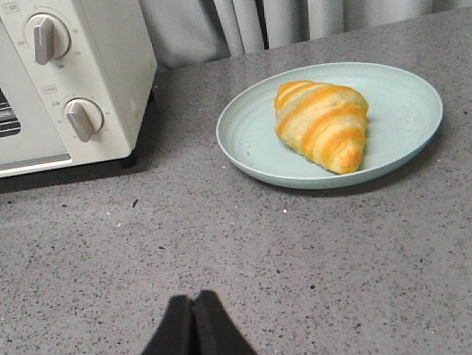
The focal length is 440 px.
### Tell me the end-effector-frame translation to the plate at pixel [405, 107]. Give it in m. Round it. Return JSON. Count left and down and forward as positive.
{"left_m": -0.20, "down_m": -0.01, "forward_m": 0.33}

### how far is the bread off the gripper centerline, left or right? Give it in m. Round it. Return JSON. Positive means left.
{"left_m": -0.11}

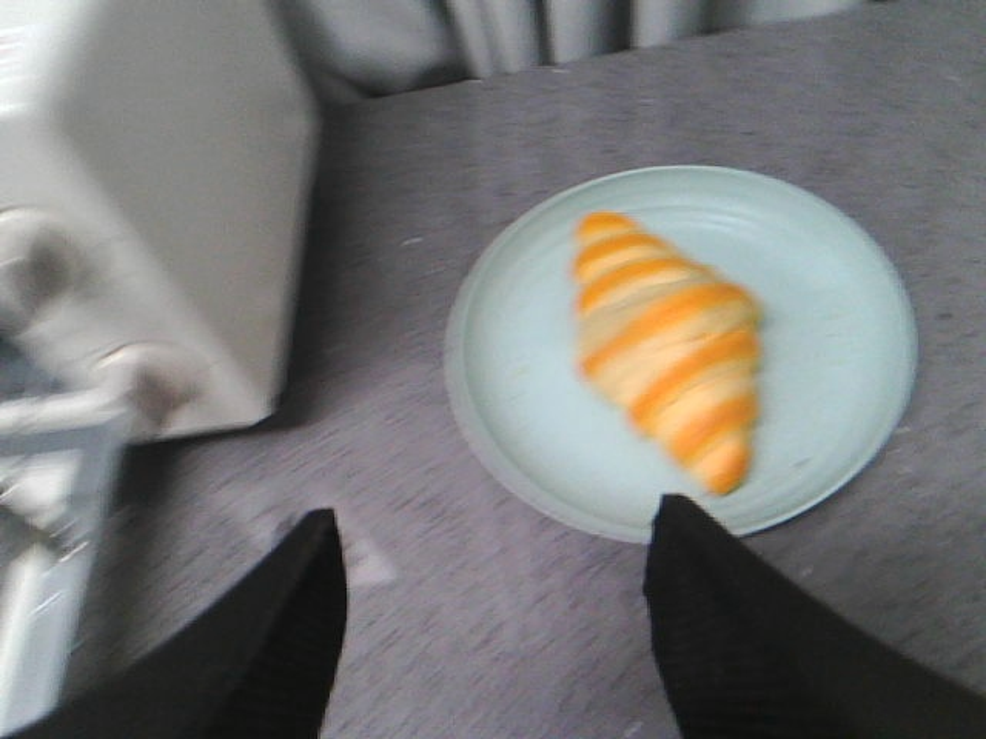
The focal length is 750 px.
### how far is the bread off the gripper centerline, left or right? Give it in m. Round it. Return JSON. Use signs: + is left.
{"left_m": -0.08}

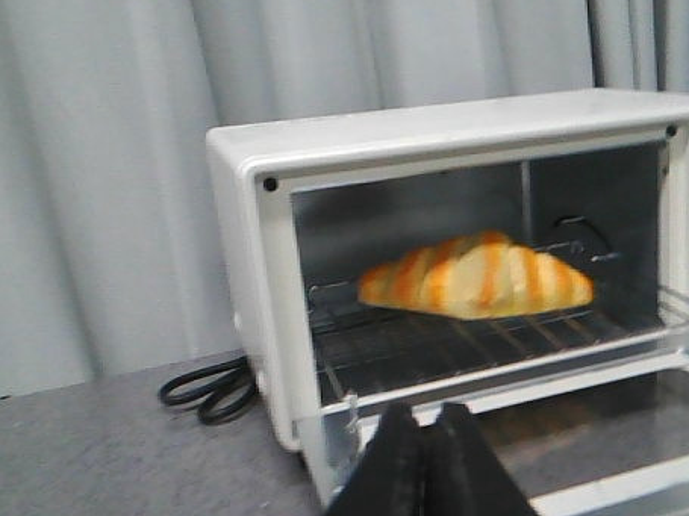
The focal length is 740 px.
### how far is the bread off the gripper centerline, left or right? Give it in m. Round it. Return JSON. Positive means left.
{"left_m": -0.03}

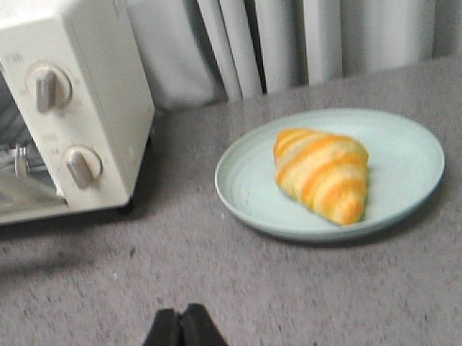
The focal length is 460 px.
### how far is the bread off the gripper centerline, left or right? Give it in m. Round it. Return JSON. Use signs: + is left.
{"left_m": -0.12}

